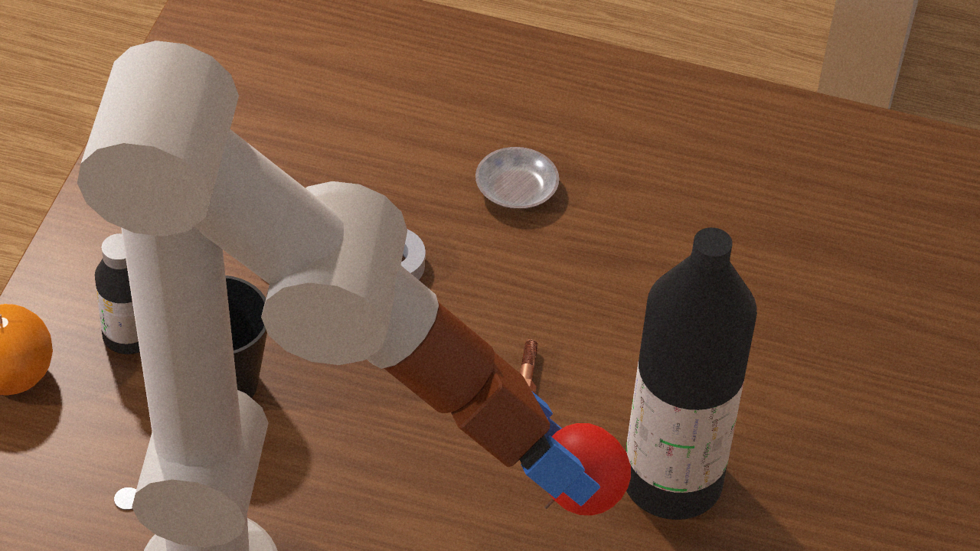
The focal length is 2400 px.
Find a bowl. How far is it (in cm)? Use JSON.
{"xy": [517, 177], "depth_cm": 230.7}
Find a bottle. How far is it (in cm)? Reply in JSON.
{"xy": [690, 381], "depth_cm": 191.4}
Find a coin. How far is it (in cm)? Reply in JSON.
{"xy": [125, 498], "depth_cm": 204.7}
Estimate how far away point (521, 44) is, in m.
2.434
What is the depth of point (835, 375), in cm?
217.0
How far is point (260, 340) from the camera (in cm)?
205.4
